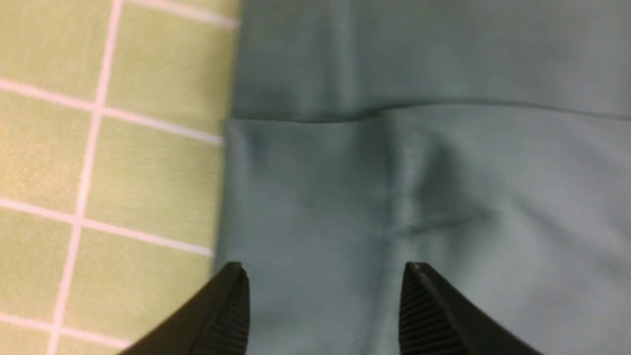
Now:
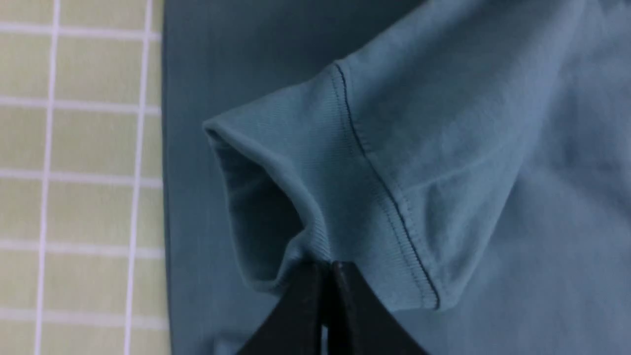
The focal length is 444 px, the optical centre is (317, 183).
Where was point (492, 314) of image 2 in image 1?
out of view
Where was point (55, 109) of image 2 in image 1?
out of view
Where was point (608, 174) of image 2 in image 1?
out of view
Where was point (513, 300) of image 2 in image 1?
out of view
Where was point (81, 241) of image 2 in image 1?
out of view
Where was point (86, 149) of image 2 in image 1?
out of view
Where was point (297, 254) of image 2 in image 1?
moved
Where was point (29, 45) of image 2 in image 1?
out of view
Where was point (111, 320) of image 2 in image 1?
out of view
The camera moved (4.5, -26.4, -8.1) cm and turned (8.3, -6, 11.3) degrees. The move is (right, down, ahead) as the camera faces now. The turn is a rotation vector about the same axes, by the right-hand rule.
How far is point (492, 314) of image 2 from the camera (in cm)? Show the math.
In image 1: out of view, so can't triangulate
Depth ≈ 22.9 cm
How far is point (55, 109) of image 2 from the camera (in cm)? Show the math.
In image 1: out of view, so can't triangulate
Depth ≈ 23.3 cm
